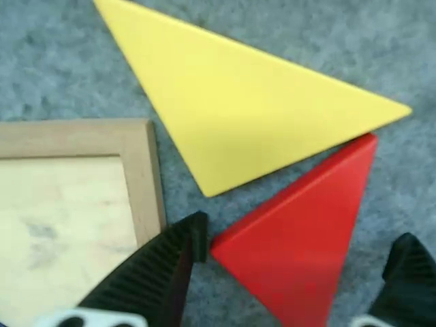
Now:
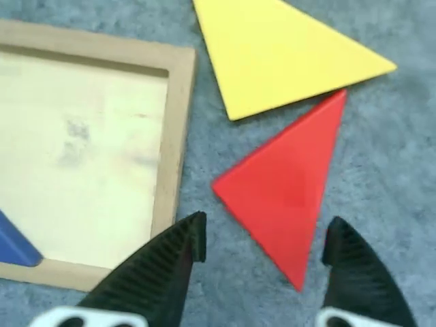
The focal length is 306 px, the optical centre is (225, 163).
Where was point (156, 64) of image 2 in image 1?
[102, 151]
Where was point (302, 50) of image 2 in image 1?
[280, 100]
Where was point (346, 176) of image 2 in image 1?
[365, 225]
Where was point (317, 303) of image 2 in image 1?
out of view
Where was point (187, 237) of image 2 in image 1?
on the gripper
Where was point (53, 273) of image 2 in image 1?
out of view
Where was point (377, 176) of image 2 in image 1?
[403, 218]
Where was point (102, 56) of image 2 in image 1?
[36, 154]
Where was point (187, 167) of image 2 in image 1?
hidden
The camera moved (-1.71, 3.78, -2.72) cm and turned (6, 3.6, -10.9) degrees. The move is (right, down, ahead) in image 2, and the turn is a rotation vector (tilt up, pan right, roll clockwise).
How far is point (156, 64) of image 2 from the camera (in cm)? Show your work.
Same point in image 1: (102, 151)
Lens distortion: small
Without the rotation = (102, 151) rotated by (-6, -3.6, 10.9) degrees = (81, 157)
Disparity in y = 157 - 64 = 93 px
Pixels from centre = 157 - 163 = -6 px
Depth = (focal length * move down - pixels from centre * move ahead) / disparity = (306 * 3.78 - (-6) * (-2.72)) / 93 = (1156.68 - 16.32) / 93 = 1140.36 / 93 = 12.3 cm
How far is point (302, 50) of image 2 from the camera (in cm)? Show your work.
Same point in image 1: (280, 100)
Lens distortion: small
Without the rotation = (280, 100) rotated by (-6, -3.6, 10.9) degrees = (267, 142)
Disparity in y = 142 - 50 = 92 px
Pixels from centre = 142 - 163 = -21 px
Depth = (focal length * move down - pixels from centre * move ahead) / disparity = (306 * 3.78 - (-21) * (-2.72)) / 92 = (1156.68 - 57.12) / 92 = 1099.56 / 92 = 12.0 cm
